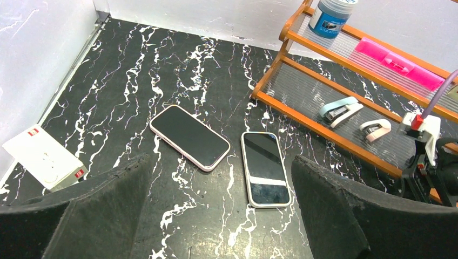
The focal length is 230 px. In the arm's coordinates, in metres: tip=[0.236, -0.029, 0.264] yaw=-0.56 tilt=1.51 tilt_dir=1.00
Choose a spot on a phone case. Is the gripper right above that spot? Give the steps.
Phone case: pixel (275, 205)
Where the gripper would land: (190, 239)
Error right in the picture ≈ 0.138 m
Error up in the picture ≈ 0.058 m
Picture right, in the arm's axes = (cos(yaw), sin(yaw)) = (cos(-0.56), sin(-0.56)) = (0.847, -0.531)
Picture up, in the arm's axes = (-sin(yaw), cos(yaw)) = (0.531, 0.847)
Move = error right × picture right + error up × picture up = 0.138 × (0.847, -0.531) + 0.058 × (0.531, 0.847) = (0.148, -0.024) m
Target = tip + move = (0.236, -0.029) + (0.148, -0.024) = (0.384, -0.053) m
Distance to move = √(0.148² + (-0.024)²) = 0.150 m
Lined up (within 0.02 m)? 0.150 ≥ 0.02, so no
